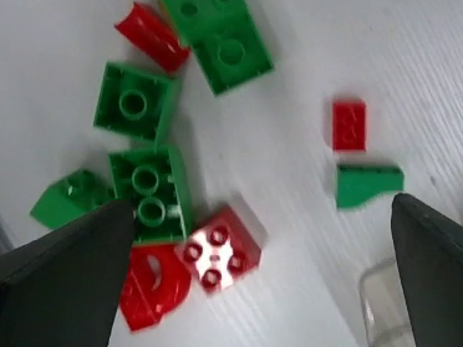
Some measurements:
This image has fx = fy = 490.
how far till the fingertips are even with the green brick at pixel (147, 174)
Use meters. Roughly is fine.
The green brick at pixel (147, 174): 0.06 meters.
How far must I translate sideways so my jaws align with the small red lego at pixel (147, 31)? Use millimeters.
Probably 55 millimeters left.
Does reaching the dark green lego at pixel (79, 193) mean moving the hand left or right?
Left!
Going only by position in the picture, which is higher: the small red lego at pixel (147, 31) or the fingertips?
The small red lego at pixel (147, 31) is higher in the picture.
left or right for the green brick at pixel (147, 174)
That's left.
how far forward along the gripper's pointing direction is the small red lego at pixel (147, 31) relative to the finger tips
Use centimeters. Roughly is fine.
Approximately 11 centimeters.
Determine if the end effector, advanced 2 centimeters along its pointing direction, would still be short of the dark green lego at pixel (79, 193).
Yes.
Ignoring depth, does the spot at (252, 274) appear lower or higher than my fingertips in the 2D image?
In the 2D image, the spot at (252, 274) appears lower than the fingertips.
